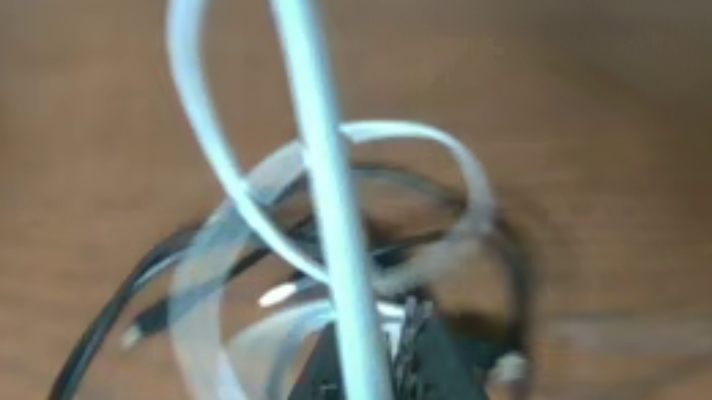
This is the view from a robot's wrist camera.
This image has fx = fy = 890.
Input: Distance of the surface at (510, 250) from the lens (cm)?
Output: 41.5 centimetres.
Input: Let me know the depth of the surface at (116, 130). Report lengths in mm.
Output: Its depth is about 453 millimetres.
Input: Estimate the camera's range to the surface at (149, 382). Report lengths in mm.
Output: It's 416 millimetres away.
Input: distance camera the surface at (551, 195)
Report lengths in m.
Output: Somewhere near 0.420 metres.
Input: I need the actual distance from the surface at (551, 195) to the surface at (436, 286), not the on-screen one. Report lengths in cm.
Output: I get 6.9 centimetres.
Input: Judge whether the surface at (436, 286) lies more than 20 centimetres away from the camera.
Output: yes
